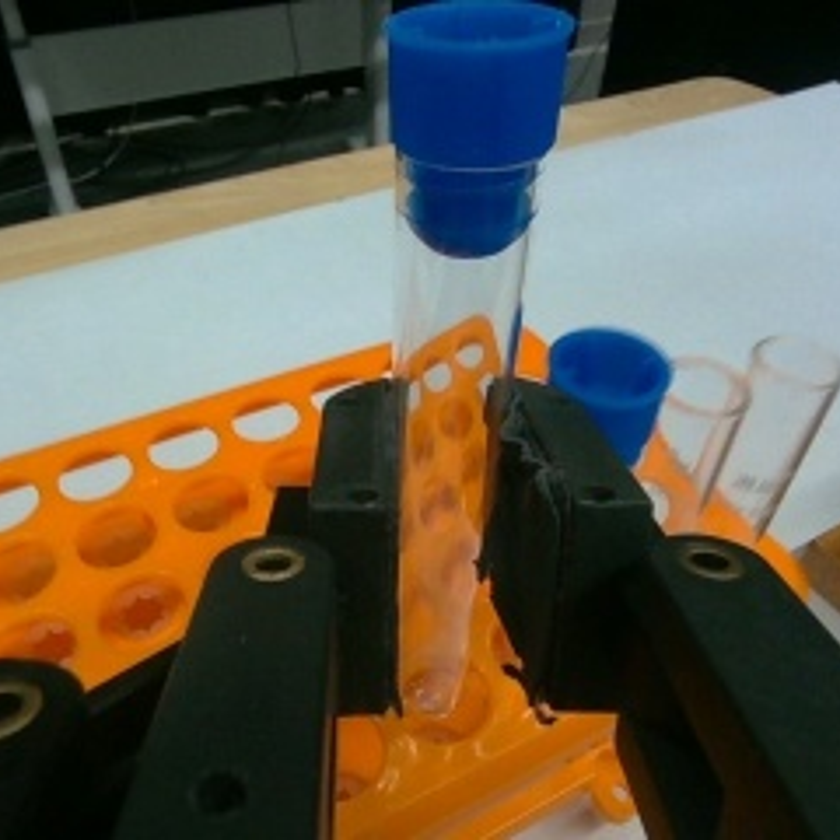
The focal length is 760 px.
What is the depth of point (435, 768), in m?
0.133
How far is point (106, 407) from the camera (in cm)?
28.0
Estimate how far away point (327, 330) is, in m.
0.317
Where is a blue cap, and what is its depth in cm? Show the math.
Location: (474, 50)
Endpoints: (393, 131), (554, 131)
Span in pixels = 554 − 393 = 161 px
Real span ≈ 1.2 cm
Depth = focal length × real span / span in pixels = 760 × 1.2 / 161 = 5.7 cm
